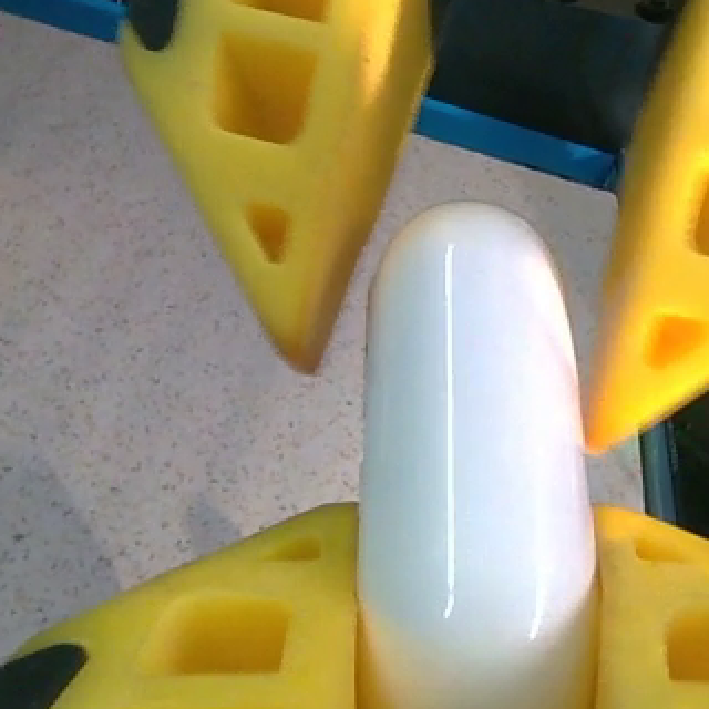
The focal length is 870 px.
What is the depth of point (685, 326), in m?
0.09
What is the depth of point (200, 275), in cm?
49.8
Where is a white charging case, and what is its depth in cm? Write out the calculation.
Location: (477, 444)
Opposite edges: (362, 490), (588, 490)
Size in the image = 588 - 362 = 226 px
True size: about 1.9 cm
Distance = focal length * true size / size in the image = 870 * 1.9 / 226 = 7.3 cm
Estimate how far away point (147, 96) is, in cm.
9.1
